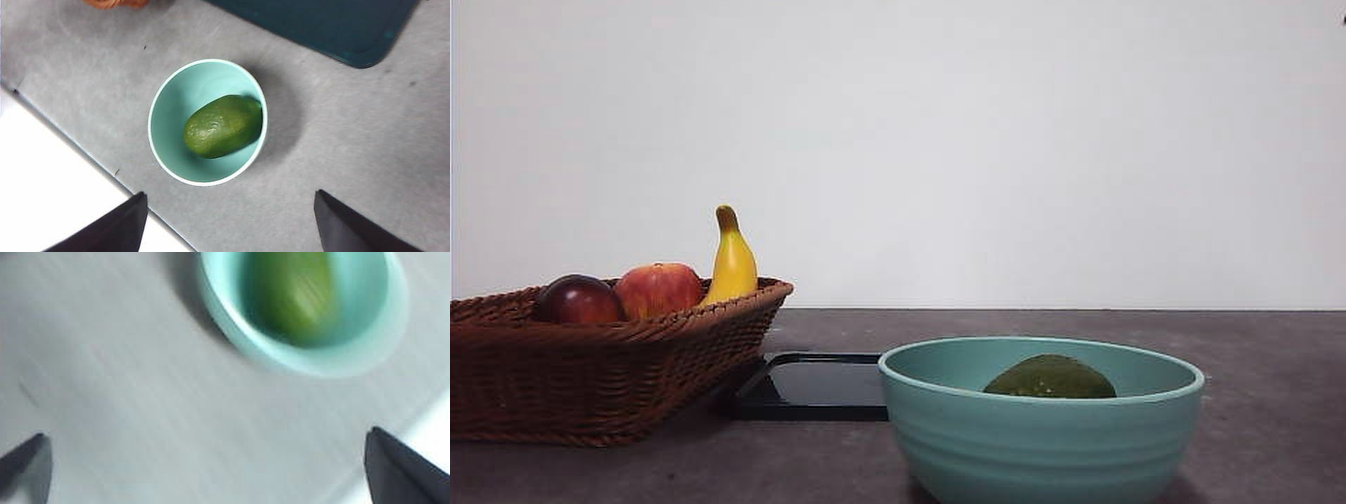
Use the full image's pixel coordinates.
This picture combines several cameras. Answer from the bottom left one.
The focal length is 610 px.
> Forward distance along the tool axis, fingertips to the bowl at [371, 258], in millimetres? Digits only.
262
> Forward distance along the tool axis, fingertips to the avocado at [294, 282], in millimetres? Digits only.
234
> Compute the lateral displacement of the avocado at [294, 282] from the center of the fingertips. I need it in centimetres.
4.8 right
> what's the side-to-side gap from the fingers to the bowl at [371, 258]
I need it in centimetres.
9.9 right
